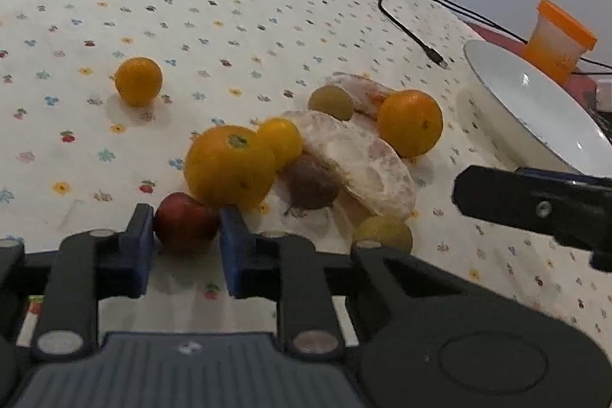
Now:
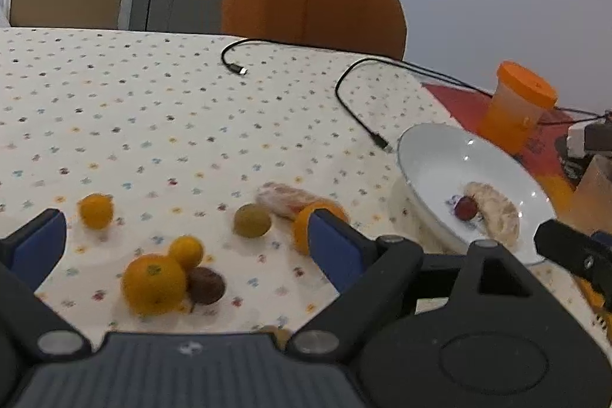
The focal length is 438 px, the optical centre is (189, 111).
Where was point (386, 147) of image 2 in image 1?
[441, 62]
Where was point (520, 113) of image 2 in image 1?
[561, 49]
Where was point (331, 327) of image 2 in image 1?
on the gripper
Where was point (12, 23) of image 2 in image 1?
out of view
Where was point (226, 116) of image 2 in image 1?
[274, 9]
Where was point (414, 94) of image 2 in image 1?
[452, 23]
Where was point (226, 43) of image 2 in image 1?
out of view
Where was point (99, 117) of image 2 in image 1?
out of view
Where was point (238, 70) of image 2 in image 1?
out of view
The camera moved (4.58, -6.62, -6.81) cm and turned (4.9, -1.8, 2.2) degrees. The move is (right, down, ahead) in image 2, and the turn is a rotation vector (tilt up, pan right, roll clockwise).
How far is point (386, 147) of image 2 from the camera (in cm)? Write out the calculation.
In image 1: (441, 62)
Lens distortion: too large to triangulate
Depth ≈ 45.2 cm
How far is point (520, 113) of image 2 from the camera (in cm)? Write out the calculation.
In image 1: (561, 49)
Lens distortion: too large to triangulate
Depth ≈ 46.6 cm
